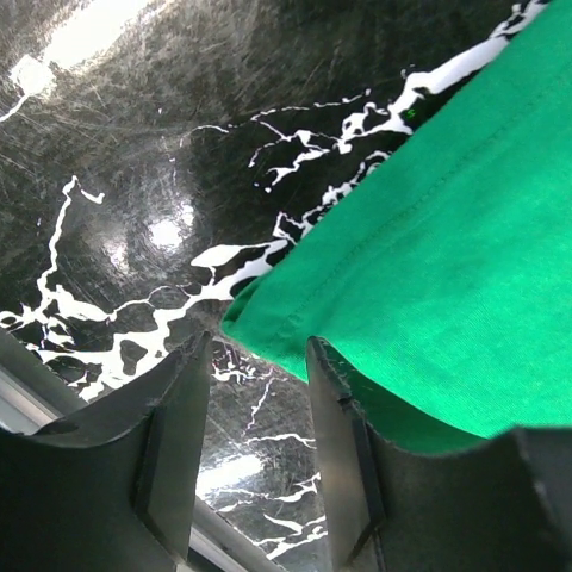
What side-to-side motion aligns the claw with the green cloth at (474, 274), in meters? right 0.067 meters
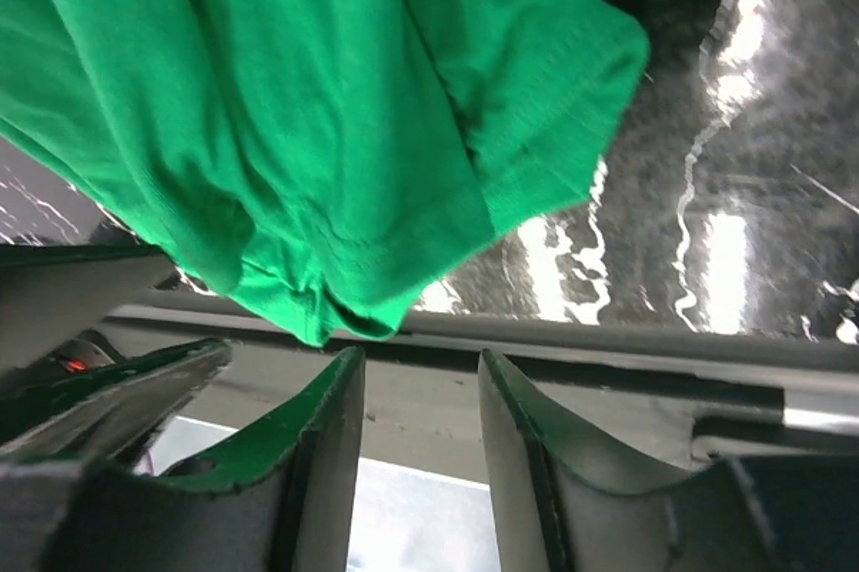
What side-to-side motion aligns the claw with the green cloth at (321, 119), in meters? left 0.028 meters
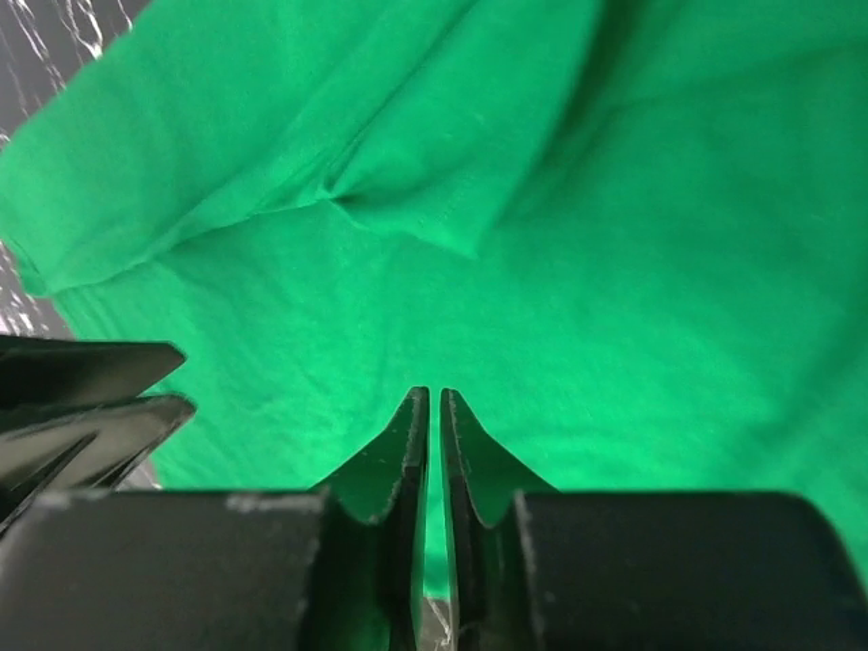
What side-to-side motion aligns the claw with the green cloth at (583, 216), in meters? right 0.047 meters
